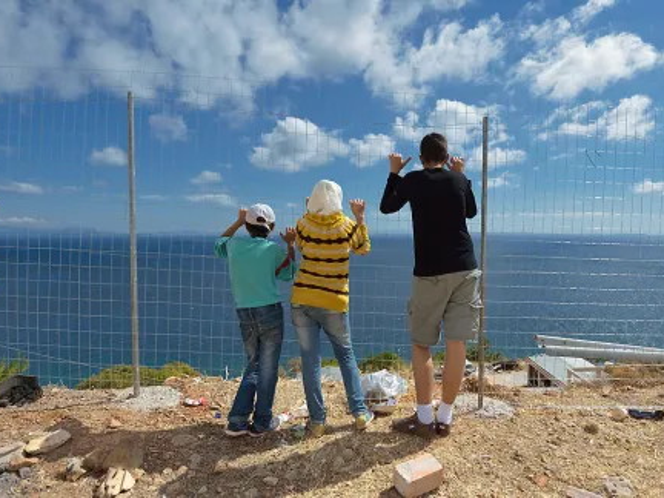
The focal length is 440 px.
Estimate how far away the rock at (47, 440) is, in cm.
321.5
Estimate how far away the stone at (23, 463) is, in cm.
301.9
